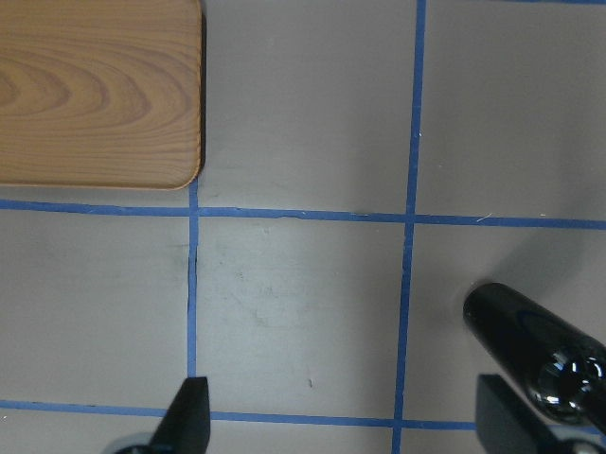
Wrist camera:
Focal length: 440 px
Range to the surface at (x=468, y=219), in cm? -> 48.6 centimeters
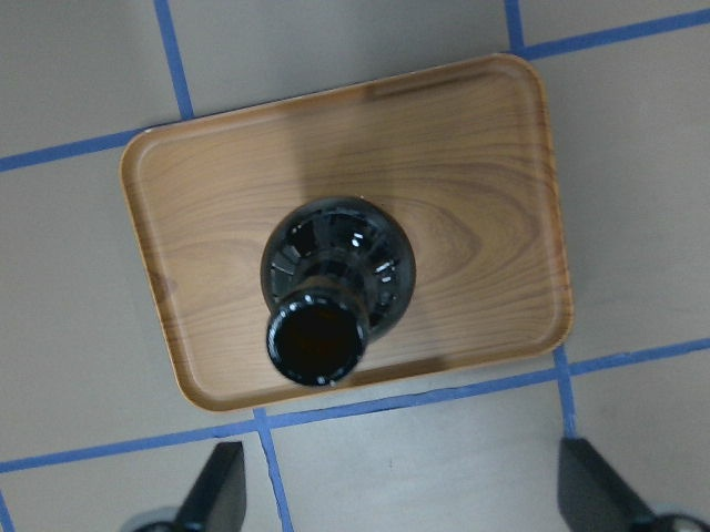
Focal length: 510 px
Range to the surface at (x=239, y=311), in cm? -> 39.9 centimeters
